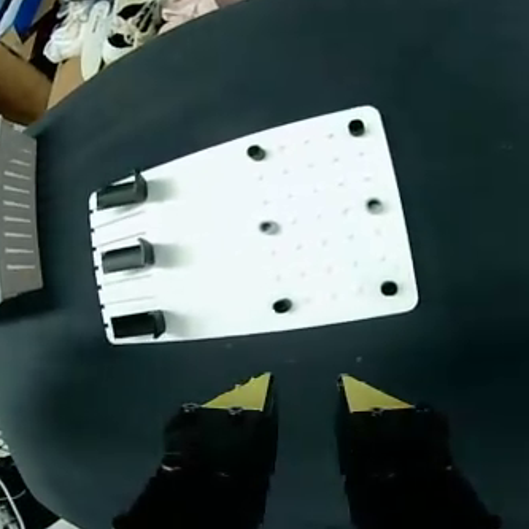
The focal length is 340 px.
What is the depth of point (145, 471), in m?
0.30
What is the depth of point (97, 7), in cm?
56.3
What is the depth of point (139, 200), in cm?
27.9
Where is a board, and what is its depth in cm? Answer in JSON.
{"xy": [316, 180], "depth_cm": 25.0}
